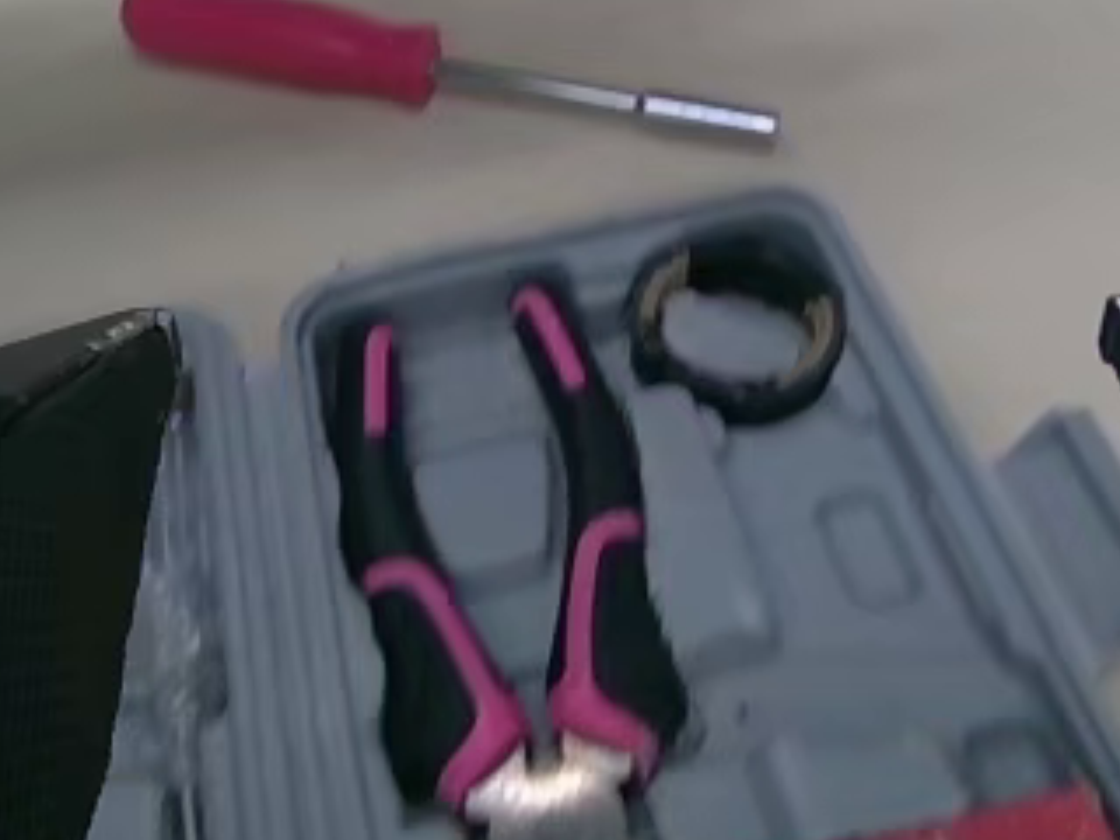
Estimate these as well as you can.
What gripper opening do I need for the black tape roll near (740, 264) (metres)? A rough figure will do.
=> 0.04 m
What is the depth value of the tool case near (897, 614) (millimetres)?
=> 237 mm
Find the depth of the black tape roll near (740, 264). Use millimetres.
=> 289 mm
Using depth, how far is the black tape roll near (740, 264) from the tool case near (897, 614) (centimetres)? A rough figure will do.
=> 8 cm
